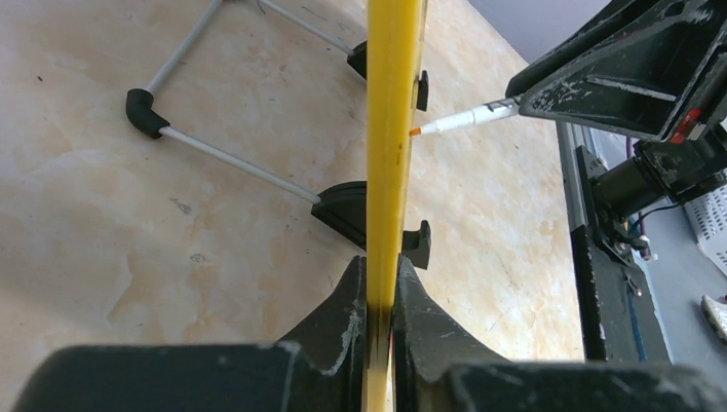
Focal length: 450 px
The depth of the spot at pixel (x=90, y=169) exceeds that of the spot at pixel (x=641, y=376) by 15.1 cm.
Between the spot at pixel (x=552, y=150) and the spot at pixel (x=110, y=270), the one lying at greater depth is the spot at pixel (x=552, y=150).
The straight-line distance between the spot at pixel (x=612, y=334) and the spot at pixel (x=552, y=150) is 25.5 cm.
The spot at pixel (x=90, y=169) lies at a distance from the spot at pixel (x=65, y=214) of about 2.4 cm.
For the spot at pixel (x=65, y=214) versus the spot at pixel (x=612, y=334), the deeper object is the spot at pixel (x=612, y=334).
